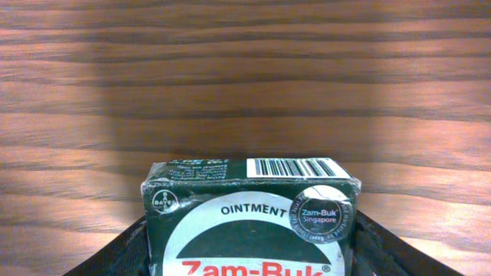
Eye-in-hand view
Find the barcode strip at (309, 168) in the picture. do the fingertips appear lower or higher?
lower
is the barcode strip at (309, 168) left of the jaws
nope
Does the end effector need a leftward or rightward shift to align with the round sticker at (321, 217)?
right
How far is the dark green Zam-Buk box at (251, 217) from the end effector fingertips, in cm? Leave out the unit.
3.0
